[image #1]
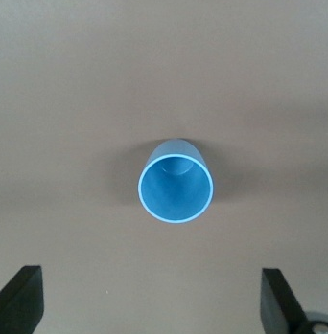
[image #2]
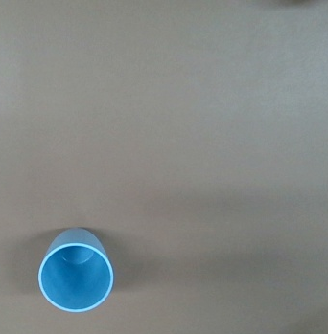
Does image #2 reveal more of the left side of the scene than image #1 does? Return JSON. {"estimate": "no"}
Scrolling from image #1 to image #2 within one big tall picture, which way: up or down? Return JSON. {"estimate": "up"}
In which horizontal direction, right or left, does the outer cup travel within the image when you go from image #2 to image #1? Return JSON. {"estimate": "right"}
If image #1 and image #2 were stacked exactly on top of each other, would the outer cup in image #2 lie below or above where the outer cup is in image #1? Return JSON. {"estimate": "below"}
